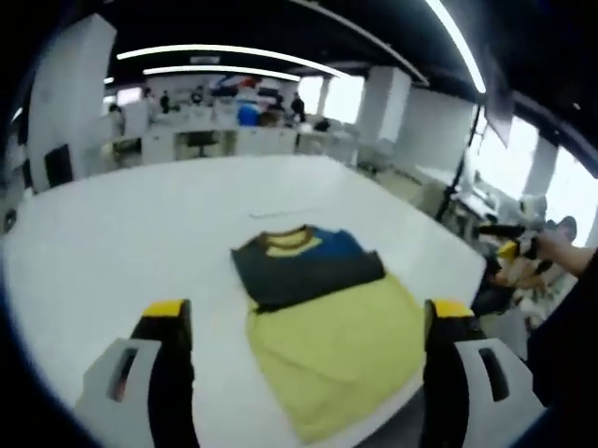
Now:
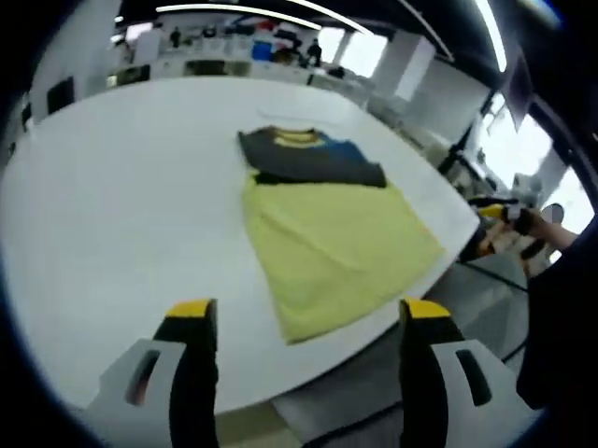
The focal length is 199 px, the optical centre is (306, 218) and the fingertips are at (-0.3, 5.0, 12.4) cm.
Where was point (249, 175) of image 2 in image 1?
[249, 306]
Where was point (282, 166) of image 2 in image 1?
[280, 289]
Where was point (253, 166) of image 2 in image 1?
[252, 297]
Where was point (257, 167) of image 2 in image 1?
[256, 299]
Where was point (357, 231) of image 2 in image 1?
[356, 342]
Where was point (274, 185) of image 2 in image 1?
[274, 311]
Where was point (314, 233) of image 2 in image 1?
[316, 359]
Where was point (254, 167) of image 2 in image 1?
[253, 299]
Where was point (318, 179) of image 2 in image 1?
[316, 294]
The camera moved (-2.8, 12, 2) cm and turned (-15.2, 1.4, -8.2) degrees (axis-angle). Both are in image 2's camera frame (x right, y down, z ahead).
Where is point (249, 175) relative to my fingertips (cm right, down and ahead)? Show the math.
In image 1: (249, 306)
Lens distortion: too large to triangulate
Estimated depth: about 30.5 cm
Right of the camera: about -9.2 cm
Down from the camera: about -6.9 cm
From the fingertips = (right, down, depth) - fingertips = (-9.2, -6.9, 30.5) - (-0.3, 5.0, 12.4) = (-8.9, -11.9, 18.1) cm
Between the fingers? no
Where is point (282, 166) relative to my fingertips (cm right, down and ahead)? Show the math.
In image 1: (280, 289)
Lens distortion: too large to triangulate
Estimated depth: about 34.8 cm
Right of the camera: about -4.3 cm
Down from the camera: about -9.4 cm
From the fingertips = (right, down, depth) - fingertips = (-4.3, -9.4, 34.8) - (-0.3, 5.0, 12.4) = (-4.0, -14.4, 22.4) cm
Between the fingers? no
